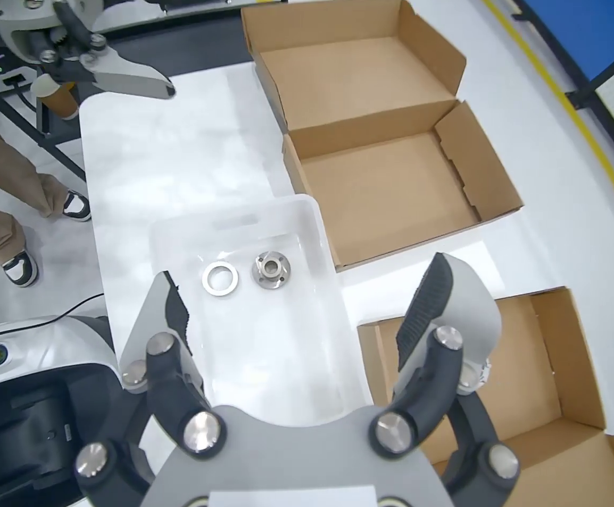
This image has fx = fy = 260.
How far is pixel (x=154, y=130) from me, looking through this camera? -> 40.8 cm
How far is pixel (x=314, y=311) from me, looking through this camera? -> 37.2 cm
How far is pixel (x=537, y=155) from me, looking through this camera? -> 127.0 cm
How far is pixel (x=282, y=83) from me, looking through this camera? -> 40.9 cm
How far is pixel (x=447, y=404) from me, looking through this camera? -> 6.5 cm
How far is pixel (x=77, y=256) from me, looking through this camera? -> 94.4 cm
